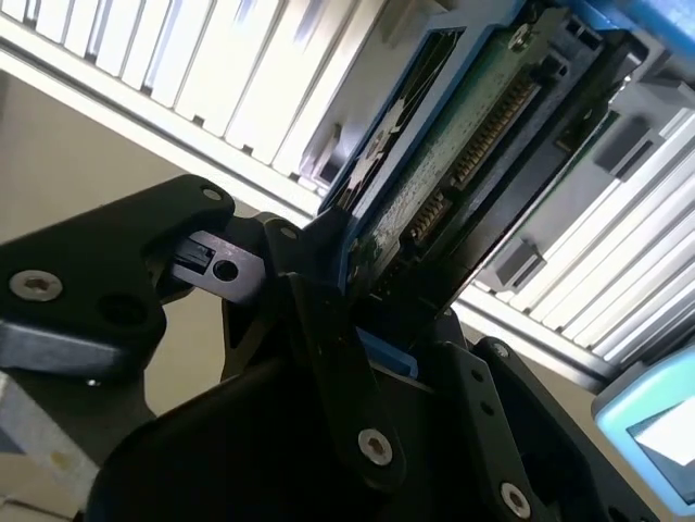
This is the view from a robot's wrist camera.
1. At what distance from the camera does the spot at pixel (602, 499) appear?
8.3cm, roughly.
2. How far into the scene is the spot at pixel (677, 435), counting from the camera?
Close to 39.6cm.
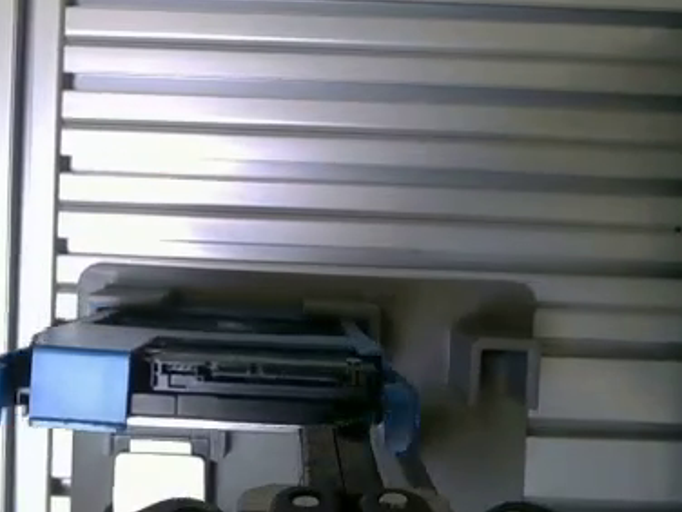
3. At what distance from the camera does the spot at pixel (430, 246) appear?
35.2cm, roughly.
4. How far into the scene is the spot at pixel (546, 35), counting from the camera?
Close to 35.4cm.
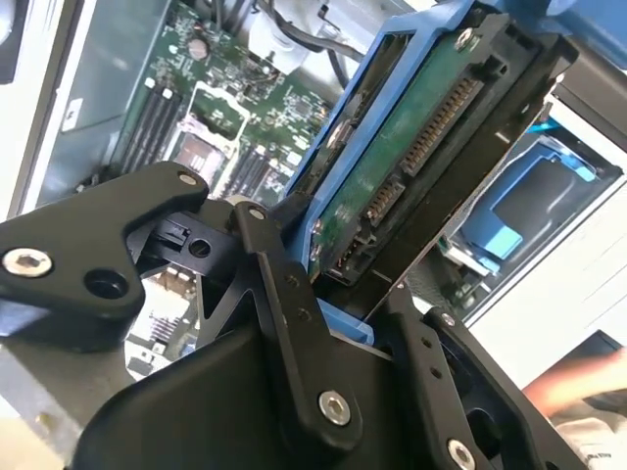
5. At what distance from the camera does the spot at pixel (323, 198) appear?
13.3cm, roughly.
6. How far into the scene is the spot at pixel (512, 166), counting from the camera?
Close to 35.8cm.
